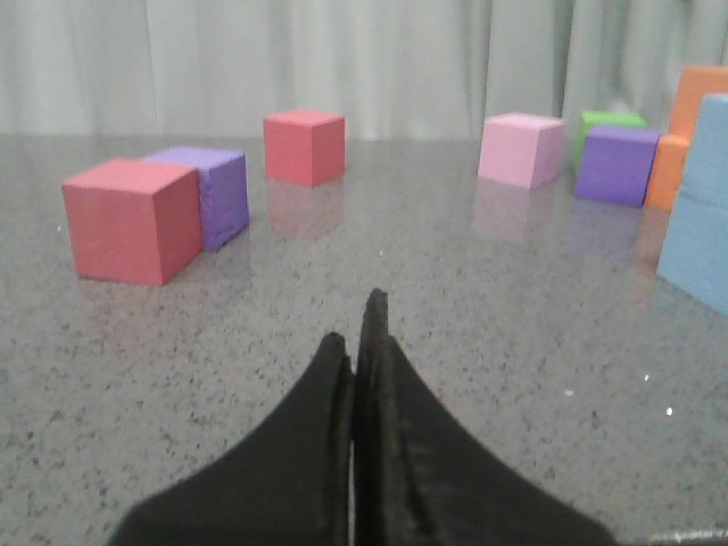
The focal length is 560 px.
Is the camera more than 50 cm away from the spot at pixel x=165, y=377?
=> no
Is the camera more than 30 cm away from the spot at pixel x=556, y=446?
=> no
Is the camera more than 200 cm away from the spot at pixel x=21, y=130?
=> no
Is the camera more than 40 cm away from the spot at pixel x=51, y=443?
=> no
